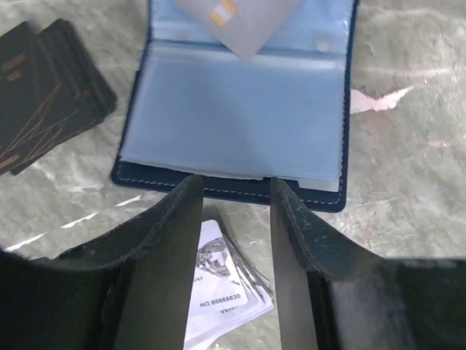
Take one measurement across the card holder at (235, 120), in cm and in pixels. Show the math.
Real size ~ 10.2 cm
Opposite edges: (143, 55), (349, 71)
Size in pixels = sqrt((349 - 143)**2 + (71 - 55)**2) = 207 px
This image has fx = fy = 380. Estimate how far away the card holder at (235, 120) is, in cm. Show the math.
Distance from the camera = focal length * real size / size in pixels = 380 * 10.2 / 207 = 18.7 cm
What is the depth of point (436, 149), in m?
0.192
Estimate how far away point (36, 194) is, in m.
0.226
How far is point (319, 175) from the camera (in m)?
0.163
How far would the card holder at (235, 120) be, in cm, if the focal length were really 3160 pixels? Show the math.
Distance from the camera = focal length * real size / size in pixels = 3160 * 10.2 / 207 = 155.7 cm
